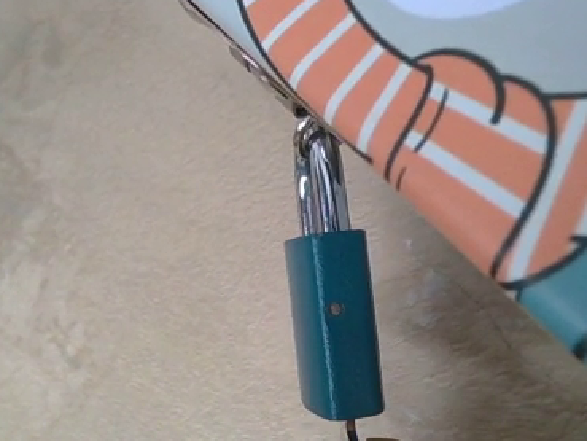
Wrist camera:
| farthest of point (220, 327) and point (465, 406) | point (220, 327) |
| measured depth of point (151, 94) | 0.176m |
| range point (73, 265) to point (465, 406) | 0.115m |
